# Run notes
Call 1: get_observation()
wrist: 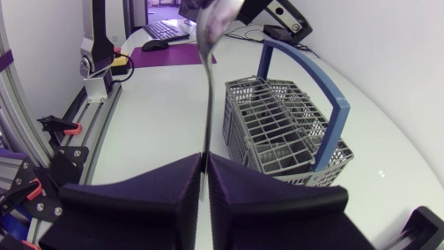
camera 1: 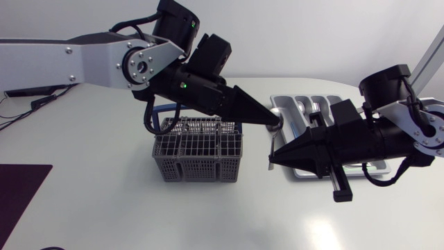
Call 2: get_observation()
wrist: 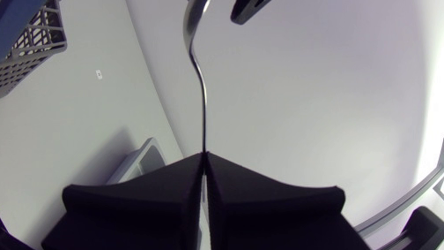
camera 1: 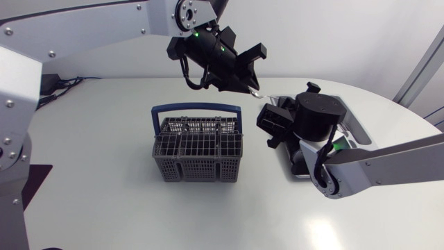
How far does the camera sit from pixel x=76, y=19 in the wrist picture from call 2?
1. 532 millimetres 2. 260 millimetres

2

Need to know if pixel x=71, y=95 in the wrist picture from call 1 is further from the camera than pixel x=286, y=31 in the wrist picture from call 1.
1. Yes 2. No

1

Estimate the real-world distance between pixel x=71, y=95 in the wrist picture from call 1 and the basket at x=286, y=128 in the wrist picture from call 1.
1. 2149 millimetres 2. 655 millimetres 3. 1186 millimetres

1

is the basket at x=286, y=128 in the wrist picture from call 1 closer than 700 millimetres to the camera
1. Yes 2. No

1

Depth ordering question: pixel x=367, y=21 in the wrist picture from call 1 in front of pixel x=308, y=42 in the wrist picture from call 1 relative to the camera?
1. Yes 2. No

1

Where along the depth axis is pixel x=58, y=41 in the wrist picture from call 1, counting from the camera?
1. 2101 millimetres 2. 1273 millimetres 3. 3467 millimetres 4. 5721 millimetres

2

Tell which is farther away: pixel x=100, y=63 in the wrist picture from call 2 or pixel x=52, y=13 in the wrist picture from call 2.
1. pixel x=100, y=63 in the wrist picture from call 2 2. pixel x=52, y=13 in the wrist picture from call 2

1

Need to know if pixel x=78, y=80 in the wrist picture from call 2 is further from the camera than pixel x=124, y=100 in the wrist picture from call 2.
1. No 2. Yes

1

